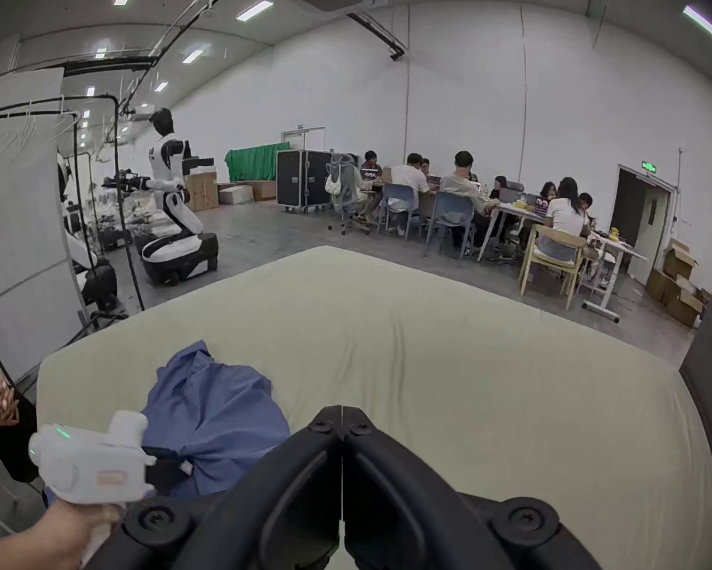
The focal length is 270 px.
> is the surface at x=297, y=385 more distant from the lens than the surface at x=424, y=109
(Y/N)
N
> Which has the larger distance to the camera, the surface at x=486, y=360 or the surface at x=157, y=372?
the surface at x=486, y=360
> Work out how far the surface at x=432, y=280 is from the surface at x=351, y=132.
approximately 5.506 metres
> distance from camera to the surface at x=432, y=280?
approximately 1.136 metres
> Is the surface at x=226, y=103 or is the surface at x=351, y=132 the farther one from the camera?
the surface at x=226, y=103
